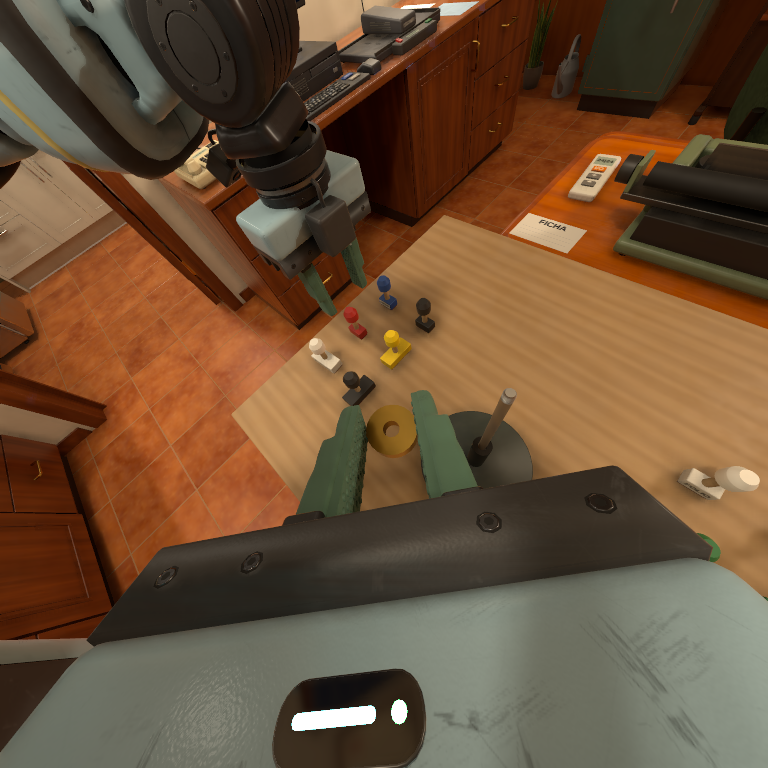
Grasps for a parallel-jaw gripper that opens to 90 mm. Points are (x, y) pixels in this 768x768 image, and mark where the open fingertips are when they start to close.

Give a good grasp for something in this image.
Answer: [[411, 317], [437, 314]]

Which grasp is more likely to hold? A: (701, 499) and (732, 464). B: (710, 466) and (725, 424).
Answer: A

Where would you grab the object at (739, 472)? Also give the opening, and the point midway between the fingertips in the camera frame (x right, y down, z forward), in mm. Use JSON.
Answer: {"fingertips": [[703, 460], [732, 505]], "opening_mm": 44, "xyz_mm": [343, 101, 281]}

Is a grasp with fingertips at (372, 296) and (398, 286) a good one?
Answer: Yes

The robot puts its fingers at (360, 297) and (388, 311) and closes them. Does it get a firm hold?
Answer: No

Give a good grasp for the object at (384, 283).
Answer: [[374, 296], [397, 289]]

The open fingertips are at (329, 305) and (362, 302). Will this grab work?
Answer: No

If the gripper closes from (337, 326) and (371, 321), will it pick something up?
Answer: Yes

